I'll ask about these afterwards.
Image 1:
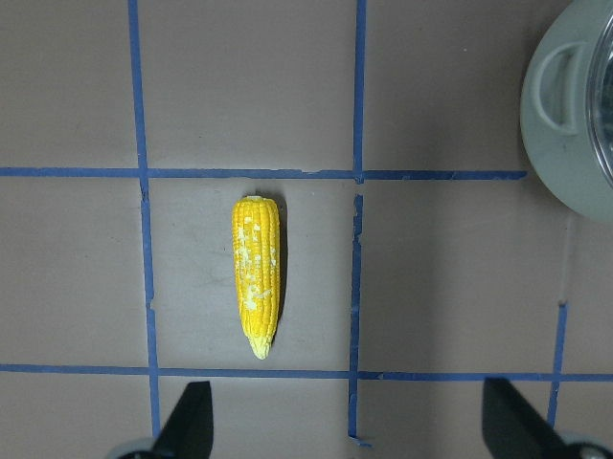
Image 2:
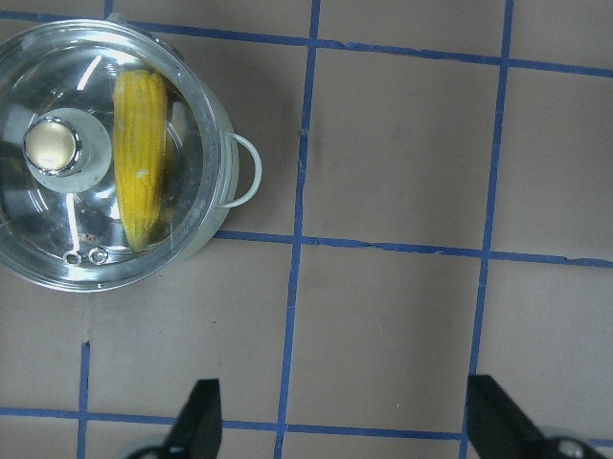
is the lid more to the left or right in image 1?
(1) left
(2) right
(2)
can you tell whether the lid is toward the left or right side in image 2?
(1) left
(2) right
(1)
